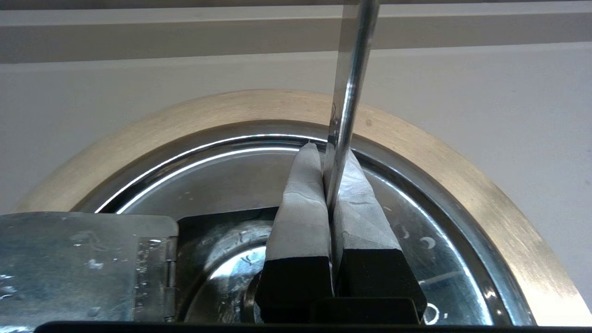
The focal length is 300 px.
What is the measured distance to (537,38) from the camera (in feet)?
0.906

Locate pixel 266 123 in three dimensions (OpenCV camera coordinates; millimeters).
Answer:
(-21, -33, 211)

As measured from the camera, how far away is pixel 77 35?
0.695 feet

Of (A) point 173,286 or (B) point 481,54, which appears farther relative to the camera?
(B) point 481,54

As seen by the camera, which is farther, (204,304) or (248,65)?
(248,65)

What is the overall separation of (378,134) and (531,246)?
0.374ft

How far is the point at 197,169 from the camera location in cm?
19.5

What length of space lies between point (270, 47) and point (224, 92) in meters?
0.060

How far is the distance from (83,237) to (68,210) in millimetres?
34

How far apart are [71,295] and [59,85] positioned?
165 millimetres

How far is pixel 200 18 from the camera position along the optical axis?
8.60 inches

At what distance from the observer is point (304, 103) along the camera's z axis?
0.719ft

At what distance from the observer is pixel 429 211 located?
7.44 inches

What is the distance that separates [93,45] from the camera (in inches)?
8.68

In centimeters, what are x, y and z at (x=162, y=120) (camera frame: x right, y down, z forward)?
(-9.1, -3.4, 20.2)

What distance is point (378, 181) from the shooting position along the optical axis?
19.5 cm
